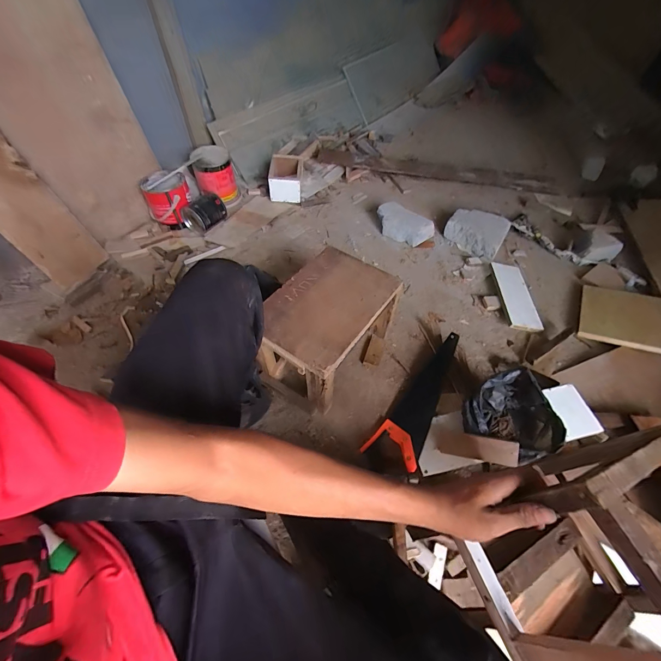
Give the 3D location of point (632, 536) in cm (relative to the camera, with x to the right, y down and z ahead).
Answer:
(25.9, 17.7, 27.6)

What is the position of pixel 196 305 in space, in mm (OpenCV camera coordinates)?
(-193, -36, 463)

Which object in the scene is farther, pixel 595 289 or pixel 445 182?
pixel 445 182

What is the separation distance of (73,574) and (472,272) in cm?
114.9

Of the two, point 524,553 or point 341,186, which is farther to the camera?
point 341,186

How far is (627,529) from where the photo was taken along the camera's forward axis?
0.914ft

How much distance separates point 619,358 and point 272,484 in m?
1.00

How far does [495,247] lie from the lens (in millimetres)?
1110

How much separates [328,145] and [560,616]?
1789 mm

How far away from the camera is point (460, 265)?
111.5cm

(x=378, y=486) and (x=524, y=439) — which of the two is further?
(x=524, y=439)

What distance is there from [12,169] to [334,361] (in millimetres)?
1011

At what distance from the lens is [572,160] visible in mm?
1546

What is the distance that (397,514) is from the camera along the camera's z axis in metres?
0.36

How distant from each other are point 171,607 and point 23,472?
0.746 feet

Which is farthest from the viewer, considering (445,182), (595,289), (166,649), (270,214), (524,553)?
(445,182)

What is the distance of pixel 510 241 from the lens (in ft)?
3.89

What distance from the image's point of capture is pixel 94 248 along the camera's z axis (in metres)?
1.05

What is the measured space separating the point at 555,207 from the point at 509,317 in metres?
0.71

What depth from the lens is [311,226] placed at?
1.25 m

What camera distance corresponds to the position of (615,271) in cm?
108.9

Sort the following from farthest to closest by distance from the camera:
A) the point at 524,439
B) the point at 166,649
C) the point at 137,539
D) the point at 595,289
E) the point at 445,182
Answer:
the point at 445,182, the point at 595,289, the point at 524,439, the point at 137,539, the point at 166,649

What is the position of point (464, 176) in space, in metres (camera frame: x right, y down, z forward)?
(0.610, -0.699, 1.465)
